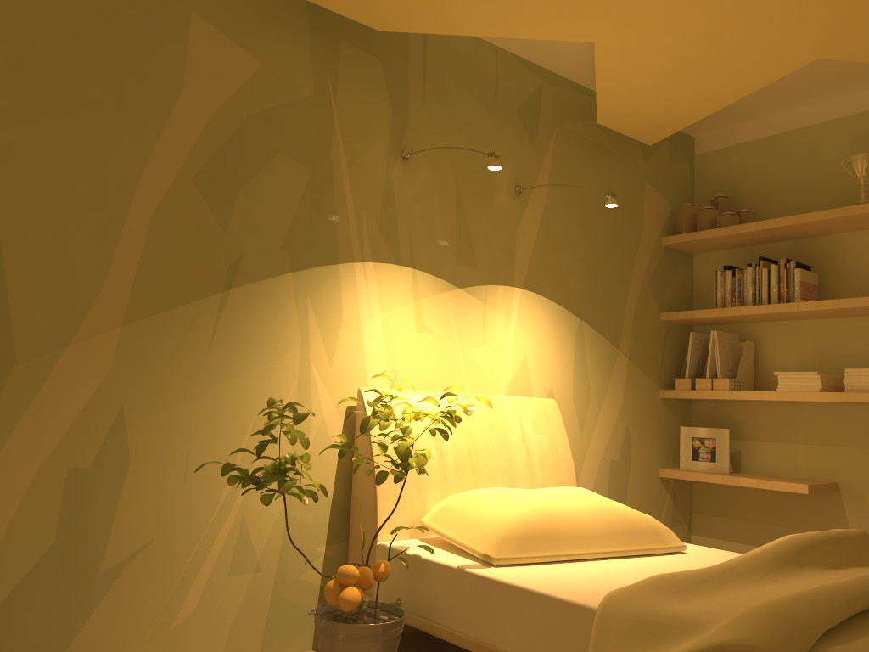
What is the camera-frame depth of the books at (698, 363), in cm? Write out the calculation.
Opposite edges: (702, 333), (694, 388)
Physical span parallel to the image plane ≈ 28.6 cm
Span in pixels = √((702 - 694)² + (388 - 333)²) = 56 px
Focal length ≈ 750 px
Depth = focal length · physical span / span in pixels = 750 · 28.6 / 56 = 383.0 cm
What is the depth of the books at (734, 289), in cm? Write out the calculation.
Opposite edges: (733, 266), (733, 307)
Physical span parallel to the image plane ≈ 20.3 cm
Span in pixels = 307 - 266 = 41 px
Depth = focal length · physical span / span in pixels = 750 · 20.3 / 41 = 371.3 cm
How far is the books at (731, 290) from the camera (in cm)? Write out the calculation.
Opposite edges: (730, 270), (729, 307)
Physical span parallel to the image plane ≈ 18.2 cm
Span in pixels = √((730 - 729)² + (307 - 270)²) = 37 px
Depth = focal length · physical span / span in pixels = 750 · 18.2 / 37 = 368.9 cm
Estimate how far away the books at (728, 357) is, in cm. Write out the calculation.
Opposite edges: (728, 333), (727, 390)
Physical span parallel to the image plane ≈ 28.4 cm
Span in pixels = √((728 - 727)² + (390 - 333)²) = 57 px
Depth = focal length · physical span / span in pixels = 750 · 28.4 / 57 = 373.7 cm
